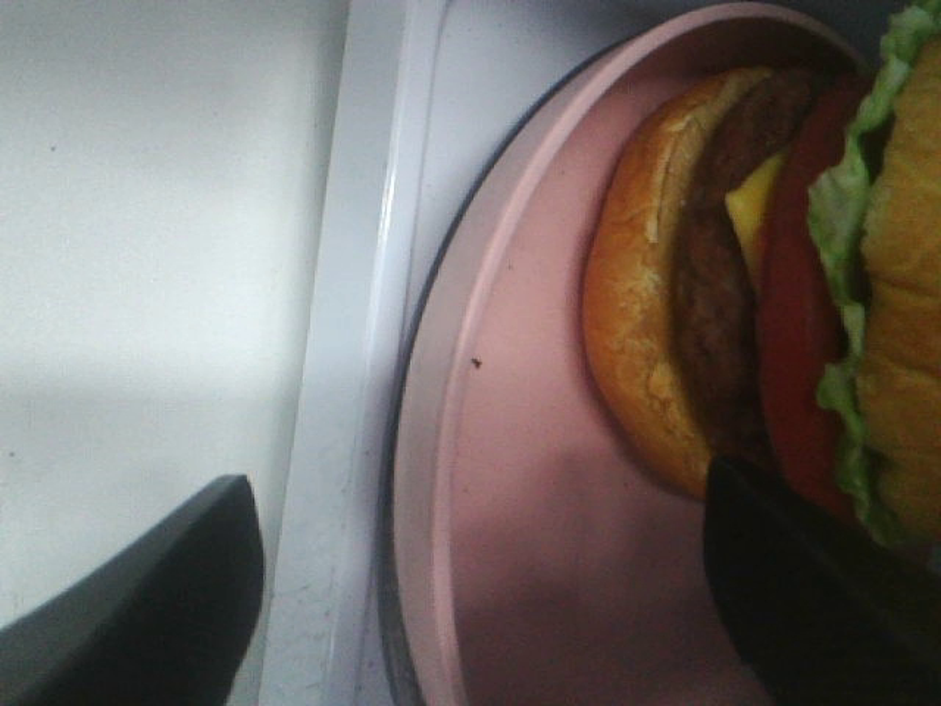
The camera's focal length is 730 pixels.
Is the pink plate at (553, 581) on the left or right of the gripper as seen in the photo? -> right
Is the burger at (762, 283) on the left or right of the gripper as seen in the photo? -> right
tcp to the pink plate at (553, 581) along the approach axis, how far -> 3.8 centimetres
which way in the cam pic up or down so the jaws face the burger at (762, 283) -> up
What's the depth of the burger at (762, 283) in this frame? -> 13.3 centimetres
